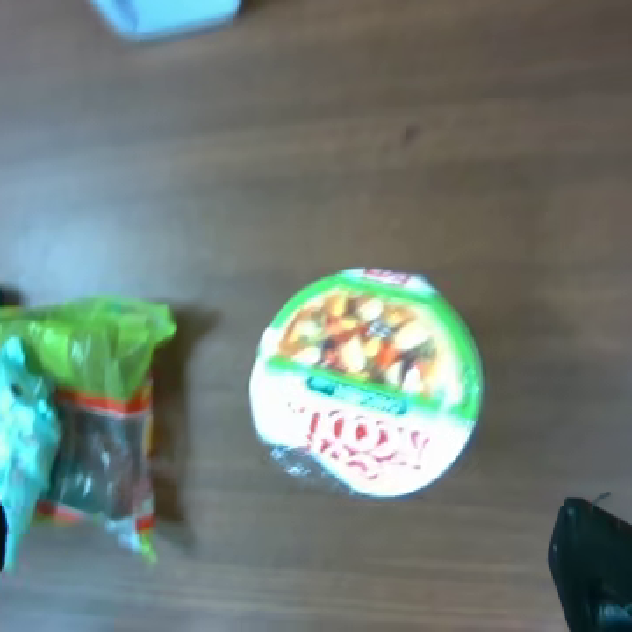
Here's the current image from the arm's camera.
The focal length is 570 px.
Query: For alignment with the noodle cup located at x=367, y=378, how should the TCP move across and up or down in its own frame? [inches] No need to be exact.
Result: 1 to the right, 2 down
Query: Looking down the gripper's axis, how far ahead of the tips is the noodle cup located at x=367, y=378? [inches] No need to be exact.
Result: 5
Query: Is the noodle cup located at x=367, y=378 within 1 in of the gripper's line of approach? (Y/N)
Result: N
